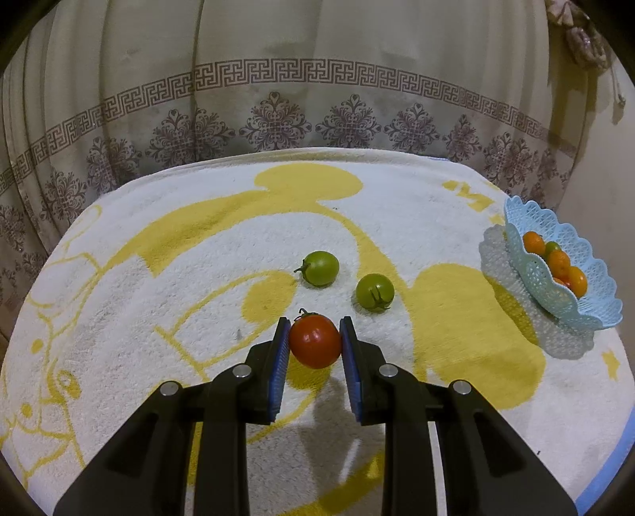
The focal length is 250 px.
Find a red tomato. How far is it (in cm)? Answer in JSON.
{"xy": [314, 346], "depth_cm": 10.8}
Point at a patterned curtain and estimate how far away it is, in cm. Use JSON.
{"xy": [278, 99], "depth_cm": 38.2}
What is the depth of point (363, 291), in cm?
17.5
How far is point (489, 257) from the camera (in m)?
0.228
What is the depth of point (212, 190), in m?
0.300
